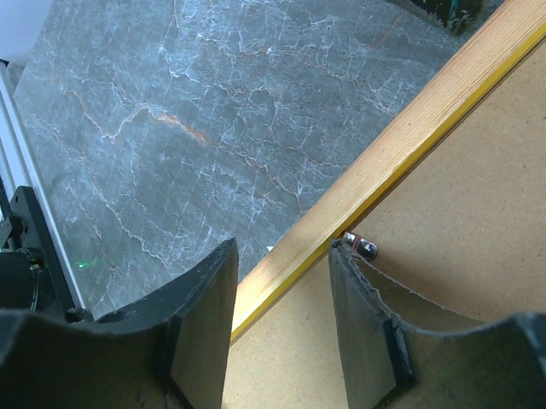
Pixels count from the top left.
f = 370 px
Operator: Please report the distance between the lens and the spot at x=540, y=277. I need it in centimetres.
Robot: It's 11.1 centimetres away.
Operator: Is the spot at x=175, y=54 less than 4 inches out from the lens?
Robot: no
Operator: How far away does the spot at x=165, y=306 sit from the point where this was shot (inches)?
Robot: Approximately 3.2 inches.
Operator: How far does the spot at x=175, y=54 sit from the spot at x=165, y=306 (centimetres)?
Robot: Just about 21.3 centimetres.
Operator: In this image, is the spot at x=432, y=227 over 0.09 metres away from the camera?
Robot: yes
